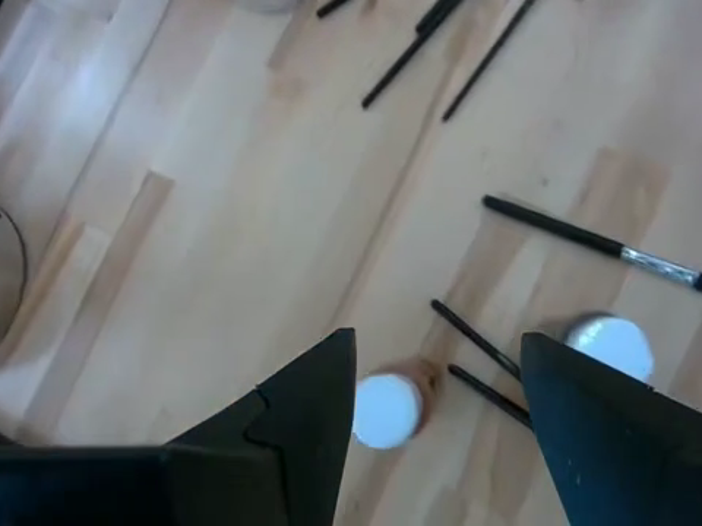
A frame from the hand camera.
To widen the gripper's gap from the white cap at (386, 411), is a move to the left or to the right needed?

Right

Would 3.1 cm of travel straight ahead put the fingertips further forward than the white cap at (386, 411)?

No

